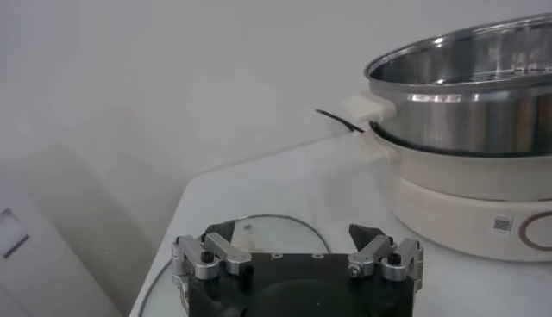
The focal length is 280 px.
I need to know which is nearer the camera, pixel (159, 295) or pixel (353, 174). Pixel (159, 295).
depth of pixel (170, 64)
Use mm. 649 mm.
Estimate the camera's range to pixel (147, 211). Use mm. 815 mm.
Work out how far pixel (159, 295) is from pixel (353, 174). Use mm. 404 mm.
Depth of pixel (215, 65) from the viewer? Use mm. 658 mm.
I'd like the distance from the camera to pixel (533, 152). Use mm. 246 mm.
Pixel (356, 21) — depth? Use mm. 631 mm.
